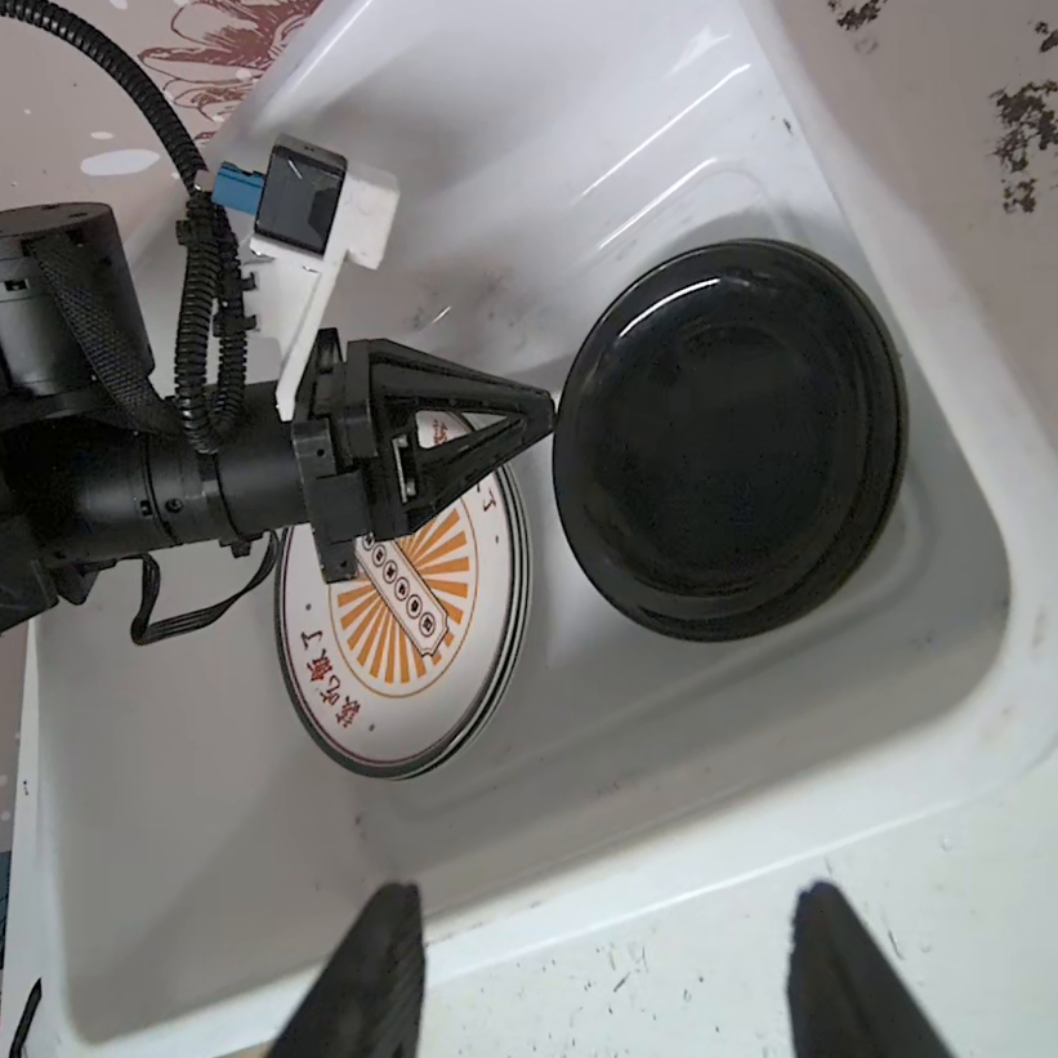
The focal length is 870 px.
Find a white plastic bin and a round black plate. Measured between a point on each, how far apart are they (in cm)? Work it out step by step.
White plastic bin: at (577, 52), depth ≈ 36.4 cm
Round black plate: at (732, 413), depth ≈ 35.1 cm
Gap in the image plane ≈ 15.5 cm
Depth gap = 36.4 - 35.1 = 1.3 cm
Distance = √(gap in the image plane² + depth gap²) = √(15.5² + 1.3²) = 15.6 cm
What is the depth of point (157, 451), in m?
0.322
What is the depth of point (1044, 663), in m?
0.159
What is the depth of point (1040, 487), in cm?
16.3
